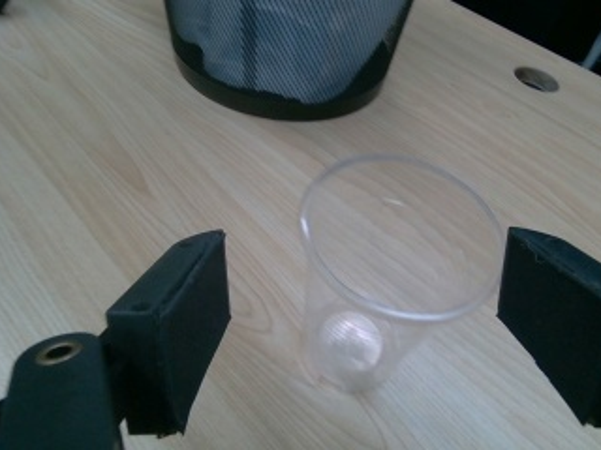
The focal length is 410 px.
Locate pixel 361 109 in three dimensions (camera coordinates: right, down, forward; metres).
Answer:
(0.050, -0.094, 0.330)

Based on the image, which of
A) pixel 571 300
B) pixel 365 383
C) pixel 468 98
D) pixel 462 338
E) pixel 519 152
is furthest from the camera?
pixel 468 98

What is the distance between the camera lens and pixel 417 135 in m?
0.318

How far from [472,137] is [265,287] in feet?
0.713

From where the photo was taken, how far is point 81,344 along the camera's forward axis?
6.6 cm

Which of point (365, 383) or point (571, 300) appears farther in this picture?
point (365, 383)

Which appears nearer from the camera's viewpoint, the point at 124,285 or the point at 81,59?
the point at 124,285

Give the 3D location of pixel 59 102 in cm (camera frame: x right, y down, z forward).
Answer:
(-16.7, -8.6, 29.5)

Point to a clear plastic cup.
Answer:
(384, 272)

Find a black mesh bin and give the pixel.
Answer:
(286, 51)

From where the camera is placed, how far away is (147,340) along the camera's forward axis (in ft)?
0.219

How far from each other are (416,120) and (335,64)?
0.282 ft

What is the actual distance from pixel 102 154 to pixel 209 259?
0.706 feet

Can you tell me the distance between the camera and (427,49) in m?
0.412

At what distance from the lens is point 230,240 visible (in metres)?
0.235

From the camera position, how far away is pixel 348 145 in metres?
0.300

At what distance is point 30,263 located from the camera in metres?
0.214

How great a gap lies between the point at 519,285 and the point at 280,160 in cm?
21.1

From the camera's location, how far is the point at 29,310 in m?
0.199
